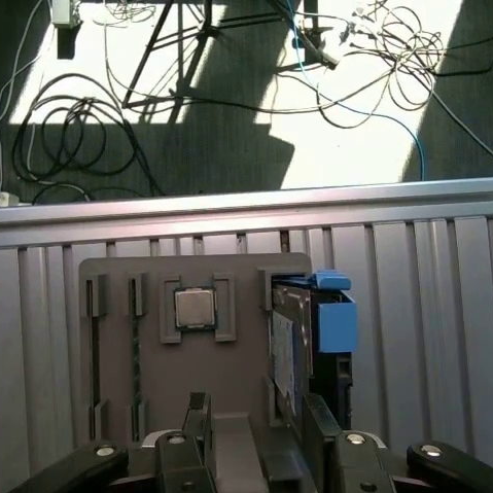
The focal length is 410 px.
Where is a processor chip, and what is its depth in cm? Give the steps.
Location: (194, 306)
Edges: (195, 288), (195, 328)
Span in the image = 328 − 288 = 40 px
Real span ≈ 3.5 cm
Depth = focal length × real span / span in the image = 410 × 3.5 / 40 = 35.9 cm
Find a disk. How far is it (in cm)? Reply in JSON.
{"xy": [286, 355], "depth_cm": 28.1}
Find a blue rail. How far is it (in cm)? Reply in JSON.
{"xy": [336, 322], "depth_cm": 21.6}
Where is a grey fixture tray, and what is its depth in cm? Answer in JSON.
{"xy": [243, 381], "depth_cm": 36.0}
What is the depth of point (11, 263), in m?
0.366
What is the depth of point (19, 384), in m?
0.361
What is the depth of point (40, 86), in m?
1.224
